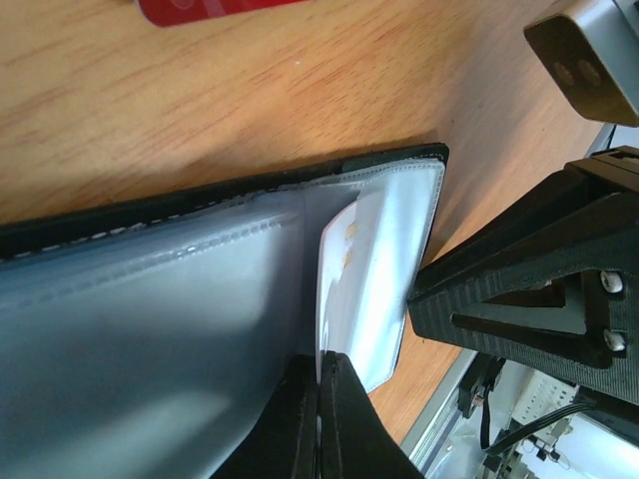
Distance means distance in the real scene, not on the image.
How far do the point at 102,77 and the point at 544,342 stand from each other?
0.150 m

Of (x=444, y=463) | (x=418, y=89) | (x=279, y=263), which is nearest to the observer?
(x=279, y=263)

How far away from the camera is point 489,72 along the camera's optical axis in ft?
0.505

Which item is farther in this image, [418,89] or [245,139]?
[418,89]

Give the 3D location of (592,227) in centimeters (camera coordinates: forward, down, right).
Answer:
(11.3, -0.3, 8.1)

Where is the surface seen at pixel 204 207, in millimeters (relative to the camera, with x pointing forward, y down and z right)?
(74, -6, -21)

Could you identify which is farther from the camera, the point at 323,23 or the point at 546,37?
the point at 546,37

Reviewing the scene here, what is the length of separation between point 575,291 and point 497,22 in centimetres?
10.7

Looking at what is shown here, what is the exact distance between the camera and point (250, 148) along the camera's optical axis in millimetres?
79

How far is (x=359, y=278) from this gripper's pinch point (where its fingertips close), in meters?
0.037

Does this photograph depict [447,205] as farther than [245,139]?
Yes

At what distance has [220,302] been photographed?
7.8 cm

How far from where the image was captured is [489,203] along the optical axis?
21.5 cm

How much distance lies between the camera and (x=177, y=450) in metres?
0.082

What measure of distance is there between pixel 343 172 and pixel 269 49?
0.038 meters

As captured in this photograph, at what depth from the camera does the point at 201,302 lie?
74mm

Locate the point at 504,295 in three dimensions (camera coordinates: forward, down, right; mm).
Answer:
(163, 25, 79)

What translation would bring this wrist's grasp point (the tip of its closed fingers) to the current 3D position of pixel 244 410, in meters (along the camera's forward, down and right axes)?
(0.001, 0.009, -0.019)

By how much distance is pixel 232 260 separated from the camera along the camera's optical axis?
0.077 meters

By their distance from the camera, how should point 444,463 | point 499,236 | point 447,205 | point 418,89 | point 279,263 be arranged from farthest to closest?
point 444,463 > point 447,205 > point 499,236 > point 418,89 > point 279,263

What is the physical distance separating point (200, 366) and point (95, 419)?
0.066 feet

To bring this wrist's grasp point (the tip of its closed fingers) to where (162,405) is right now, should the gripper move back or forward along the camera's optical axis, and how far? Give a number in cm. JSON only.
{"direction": "back", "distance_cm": 2.0}

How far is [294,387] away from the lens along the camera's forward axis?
0.074 meters

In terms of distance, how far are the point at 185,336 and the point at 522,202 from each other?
135mm

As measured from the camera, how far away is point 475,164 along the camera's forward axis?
177mm

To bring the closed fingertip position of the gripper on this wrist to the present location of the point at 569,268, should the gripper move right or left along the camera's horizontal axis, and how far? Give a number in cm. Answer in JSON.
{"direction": "right", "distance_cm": 7.5}
